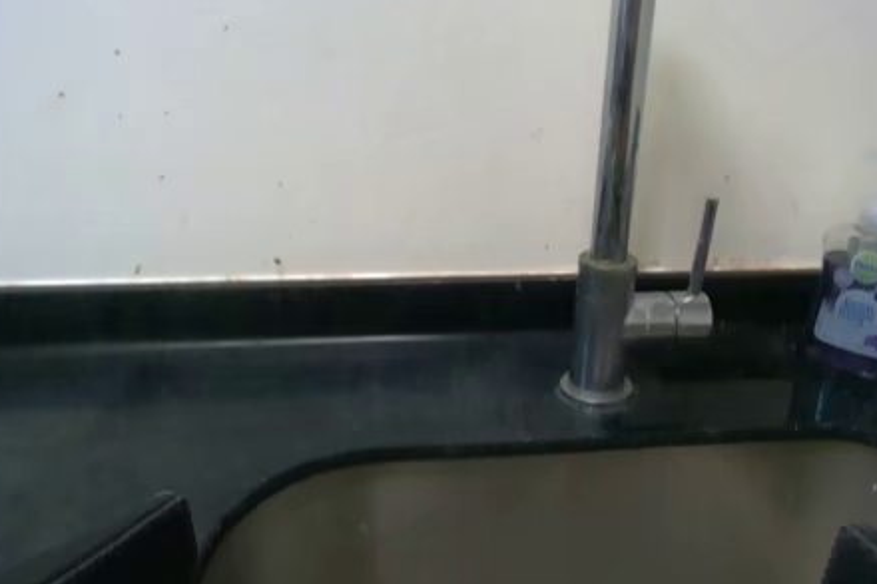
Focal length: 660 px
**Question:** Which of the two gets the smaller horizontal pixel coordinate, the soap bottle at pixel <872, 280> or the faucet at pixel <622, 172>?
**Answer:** the faucet

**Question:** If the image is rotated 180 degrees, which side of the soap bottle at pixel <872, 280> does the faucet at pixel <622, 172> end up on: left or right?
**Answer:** right

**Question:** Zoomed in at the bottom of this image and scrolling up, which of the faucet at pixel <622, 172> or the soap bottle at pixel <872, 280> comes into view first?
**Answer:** the soap bottle

